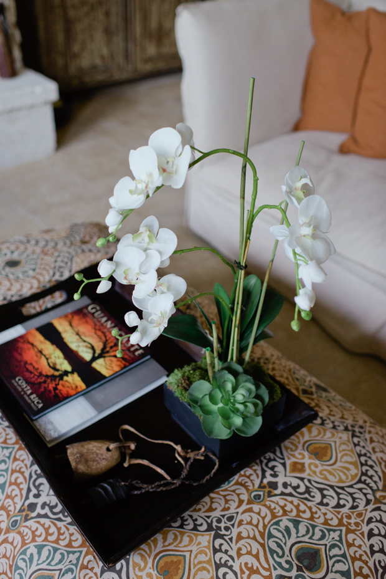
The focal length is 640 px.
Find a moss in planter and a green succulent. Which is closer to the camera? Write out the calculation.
Moss in planter: pixel (201, 374), depth ~ 100.3 cm
Green succulent: pixel (229, 402), depth ~ 89.9 cm
Comparison: 89.9 < 100.3
Answer: green succulent
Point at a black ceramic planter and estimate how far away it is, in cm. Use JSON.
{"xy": [218, 444], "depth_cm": 96.6}
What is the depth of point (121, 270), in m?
0.762
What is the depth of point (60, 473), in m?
0.971
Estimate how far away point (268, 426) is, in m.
1.033
